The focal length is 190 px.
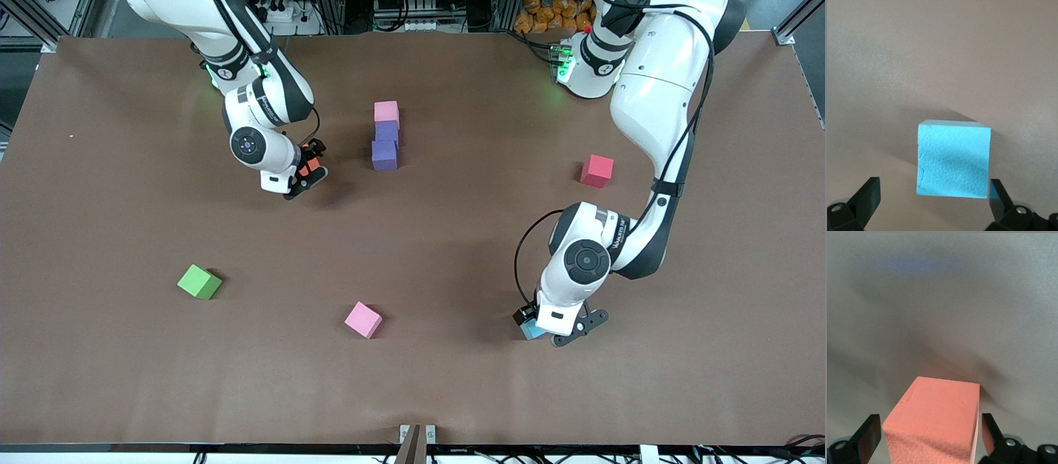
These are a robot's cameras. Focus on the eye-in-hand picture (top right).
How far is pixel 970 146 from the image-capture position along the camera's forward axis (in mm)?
150

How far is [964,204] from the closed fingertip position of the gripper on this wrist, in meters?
0.07

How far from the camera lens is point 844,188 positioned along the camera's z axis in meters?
0.22

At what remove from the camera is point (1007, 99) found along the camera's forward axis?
0.678 ft

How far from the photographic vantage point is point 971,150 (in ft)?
0.49

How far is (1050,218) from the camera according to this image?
0.10 metres

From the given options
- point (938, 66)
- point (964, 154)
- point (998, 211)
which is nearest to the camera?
point (998, 211)

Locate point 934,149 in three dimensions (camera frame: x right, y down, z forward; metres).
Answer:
(-0.006, 0.027, 0.151)

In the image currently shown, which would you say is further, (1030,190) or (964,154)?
(1030,190)

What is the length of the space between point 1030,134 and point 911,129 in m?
0.14

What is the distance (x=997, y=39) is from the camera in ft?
0.67

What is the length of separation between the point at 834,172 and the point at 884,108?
0.320 feet

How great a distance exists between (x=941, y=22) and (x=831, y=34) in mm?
123

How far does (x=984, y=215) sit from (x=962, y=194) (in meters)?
0.09

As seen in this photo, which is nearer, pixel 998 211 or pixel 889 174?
pixel 998 211

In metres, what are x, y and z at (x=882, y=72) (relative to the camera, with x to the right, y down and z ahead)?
(-0.068, -0.048, 0.211)

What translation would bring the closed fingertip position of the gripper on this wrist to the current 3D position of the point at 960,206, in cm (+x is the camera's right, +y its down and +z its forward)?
(2.7, 4.3, 5.2)

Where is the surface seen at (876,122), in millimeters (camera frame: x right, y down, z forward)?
(-76, 9, 215)

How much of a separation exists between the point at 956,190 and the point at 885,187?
0.10 metres

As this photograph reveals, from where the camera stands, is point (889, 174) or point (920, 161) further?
point (889, 174)

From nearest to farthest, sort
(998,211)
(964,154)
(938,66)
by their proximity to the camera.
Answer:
(998,211) → (964,154) → (938,66)

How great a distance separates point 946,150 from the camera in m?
0.15

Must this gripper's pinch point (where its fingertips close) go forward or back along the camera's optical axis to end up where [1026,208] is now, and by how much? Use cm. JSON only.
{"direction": "back", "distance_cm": 6.0}

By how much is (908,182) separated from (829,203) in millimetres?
99

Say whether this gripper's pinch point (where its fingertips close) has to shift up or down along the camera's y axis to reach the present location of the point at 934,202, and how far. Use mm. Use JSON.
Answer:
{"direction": "down", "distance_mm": 38}

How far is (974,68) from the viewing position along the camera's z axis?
206 millimetres

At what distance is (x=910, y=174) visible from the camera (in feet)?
0.71
